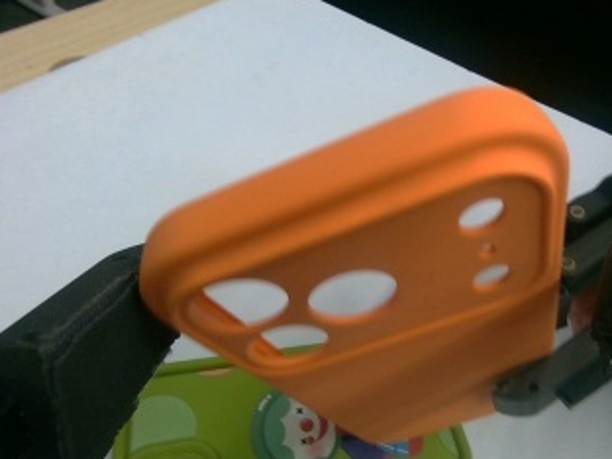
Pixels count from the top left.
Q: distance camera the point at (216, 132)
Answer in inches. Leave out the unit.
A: 12.4
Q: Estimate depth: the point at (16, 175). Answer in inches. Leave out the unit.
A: 10.6
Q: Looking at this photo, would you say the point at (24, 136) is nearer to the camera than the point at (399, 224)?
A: No
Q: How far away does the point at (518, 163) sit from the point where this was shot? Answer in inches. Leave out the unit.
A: 2.3
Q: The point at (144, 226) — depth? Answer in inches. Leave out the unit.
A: 10.1
